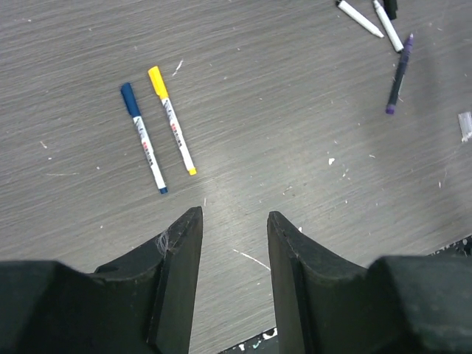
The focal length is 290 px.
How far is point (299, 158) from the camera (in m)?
0.40
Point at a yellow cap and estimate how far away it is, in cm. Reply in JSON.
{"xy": [155, 74], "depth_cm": 34.9}
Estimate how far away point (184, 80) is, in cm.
36.7
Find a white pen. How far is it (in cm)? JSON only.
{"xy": [355, 16], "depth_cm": 39.7}
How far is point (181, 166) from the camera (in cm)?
37.0
